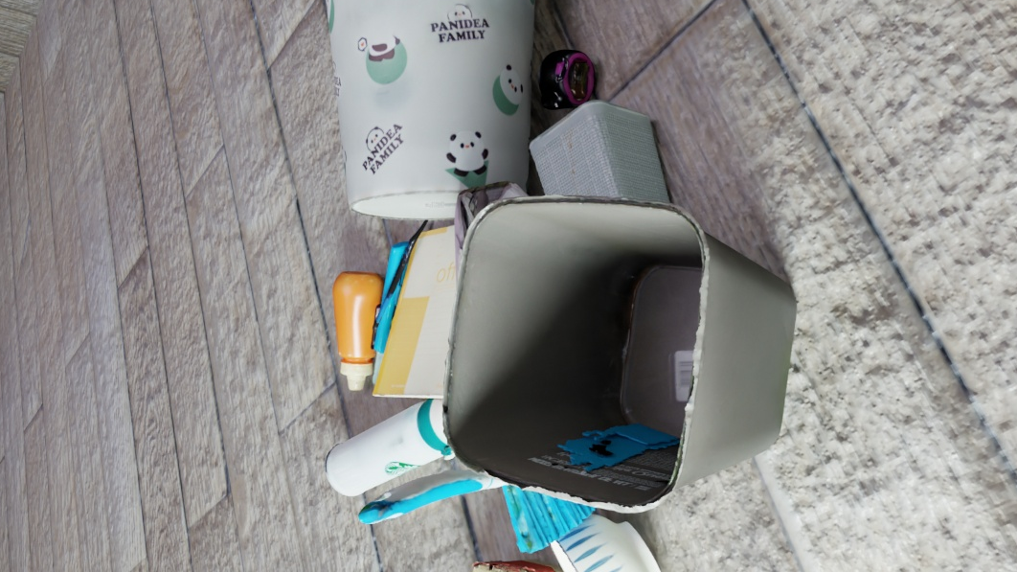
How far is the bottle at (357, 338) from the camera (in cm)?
109.9
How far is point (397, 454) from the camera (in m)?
0.964
